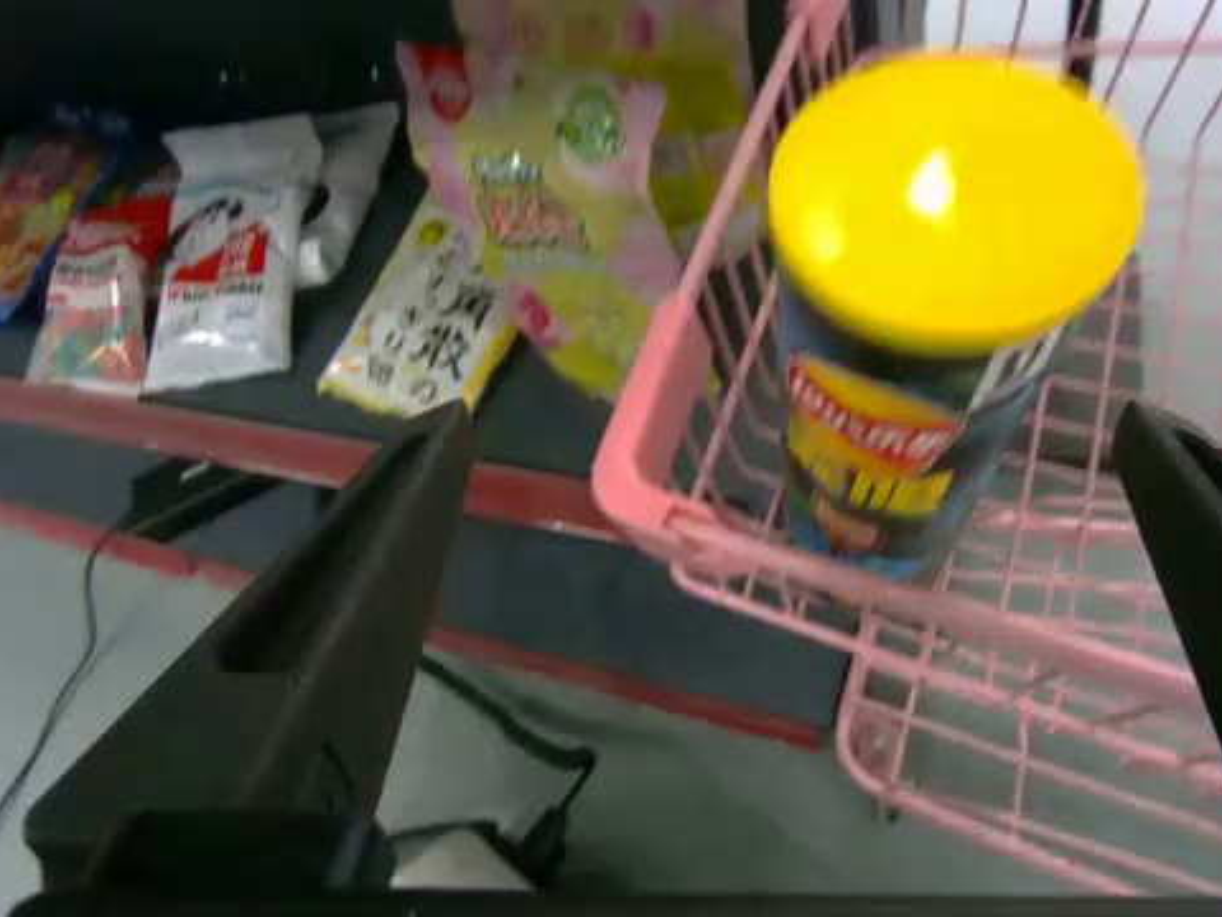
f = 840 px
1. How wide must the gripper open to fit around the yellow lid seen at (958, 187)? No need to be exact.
About 7 cm across.
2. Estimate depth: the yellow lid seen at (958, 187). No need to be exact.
I'd estimate 16 cm.
